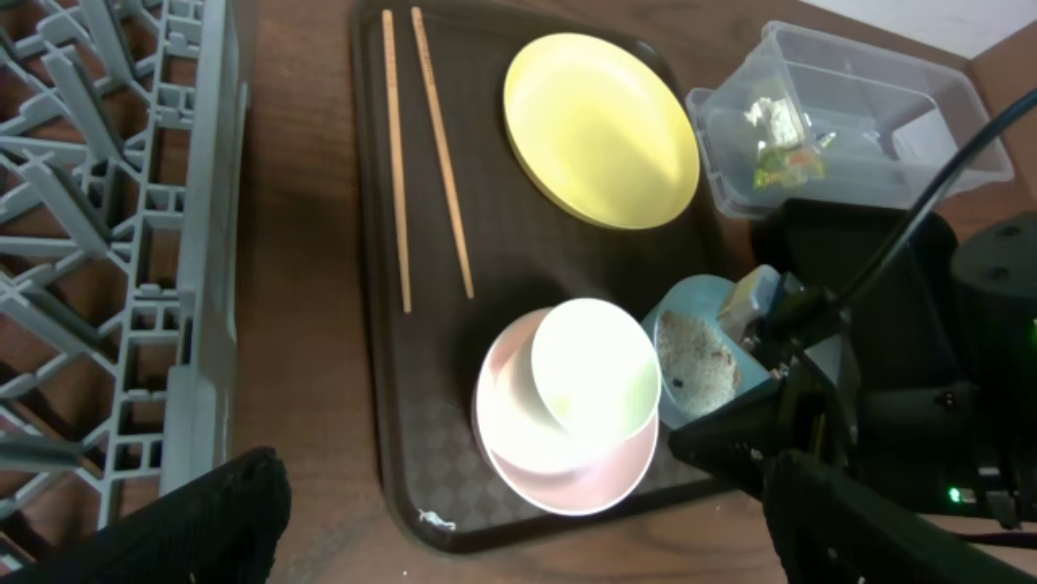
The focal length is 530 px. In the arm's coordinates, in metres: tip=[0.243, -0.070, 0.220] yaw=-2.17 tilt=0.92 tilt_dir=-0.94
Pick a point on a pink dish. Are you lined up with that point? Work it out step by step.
Pink dish: pixel (577, 492)
Spot straight below the gripper: (352, 497)
Error right in the image ≈ 0.123 m
Error up in the image ≈ 0.005 m
Image right, in the arm's axes = (cos(yaw), sin(yaw)) = (cos(-2.17), sin(-2.17)) = (-0.564, -0.826)
Image up, in the arm's axes = (-sin(yaw), cos(yaw)) = (0.826, -0.564)
Move = error right * image right + error up * image up = 0.123 * (-0.564, -0.826) + 0.005 * (0.826, -0.564) = (-0.065, -0.104) m
Goal = tip + move = (0.243, -0.070) + (-0.065, -0.104) = (0.178, -0.174) m
Distance to move = sqrt((-0.065)^2 + (-0.104)^2) = 0.123 m
Lined up (within 0.02 m)? 0.123 >= 0.02, so no
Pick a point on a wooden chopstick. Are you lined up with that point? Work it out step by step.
Wooden chopstick: pixel (444, 153)
Spot straight below the gripper: (352, 497)
Error right in the image ≈ 0.034 m
Error up in the image ≈ 0.233 m
Image right, in the arm's axes = (cos(yaw), sin(yaw)) = (cos(-2.17), sin(-2.17)) = (-0.564, -0.826)
Image up, in the arm's axes = (-sin(yaw), cos(yaw)) = (0.826, -0.564)
Move = error right * image right + error up * image up = 0.034 * (-0.564, -0.826) + 0.233 * (0.826, -0.564) = (0.173, -0.159) m
Goal = tip + move = (0.243, -0.070) + (0.173, -0.159) = (0.416, -0.229) m
Distance to move = sqrt(0.173^2 + (-0.159)^2) = 0.235 m
Lined up (within 0.02 m)? 0.235 >= 0.02, so no
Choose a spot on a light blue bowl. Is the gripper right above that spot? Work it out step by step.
Light blue bowl: pixel (697, 297)
Spot straight below the gripper: (352, 497)
Error right in the image ≈ 0.220 m
Error up in the image ≈ 0.141 m
Image right, in the arm's axes = (cos(yaw), sin(yaw)) = (cos(-2.17), sin(-2.17)) = (-0.564, -0.826)
Image up, in the arm's axes = (-sin(yaw), cos(yaw)) = (0.826, -0.564)
Move = error right * image right + error up * image up = 0.220 * (-0.564, -0.826) + 0.141 * (0.826, -0.564) = (-0.008, -0.261) m
Goal = tip + move = (0.243, -0.070) + (-0.008, -0.261) = (0.235, -0.331) m
Distance to move = sqrt((-0.008)^2 + (-0.261)^2) = 0.261 m
Lined up (within 0.02 m)? 0.261 >= 0.02, so no
